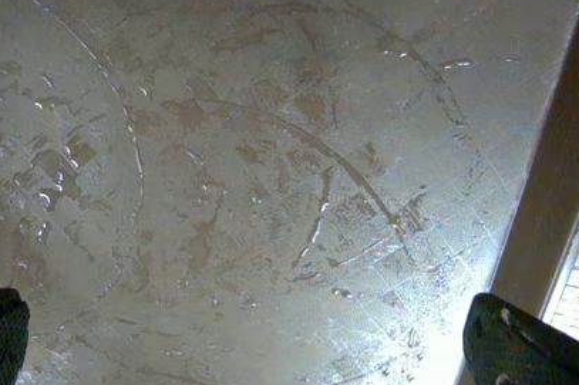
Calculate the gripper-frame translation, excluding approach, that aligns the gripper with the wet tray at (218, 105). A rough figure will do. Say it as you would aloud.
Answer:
One centimetre left, two centimetres up.
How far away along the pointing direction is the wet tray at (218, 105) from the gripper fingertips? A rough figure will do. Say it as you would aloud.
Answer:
Seven centimetres.
